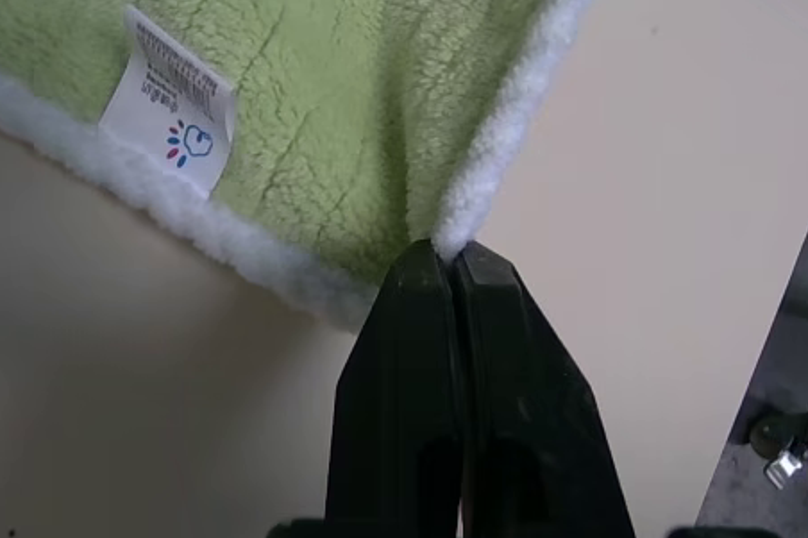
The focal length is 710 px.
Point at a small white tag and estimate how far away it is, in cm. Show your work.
Pixel: (172, 109)
Opposite edges: (139, 147), (196, 58)
Apparent span = √((196 − 139)² + (147 − 58)²) = 106 px
Real span ≈ 2.0 cm
Depth = focal length × real span ÷ apparent span = 710 × 2.0 ÷ 106 = 13.4 cm
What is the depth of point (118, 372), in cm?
15.3
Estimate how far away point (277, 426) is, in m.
0.163
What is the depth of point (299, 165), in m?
0.138
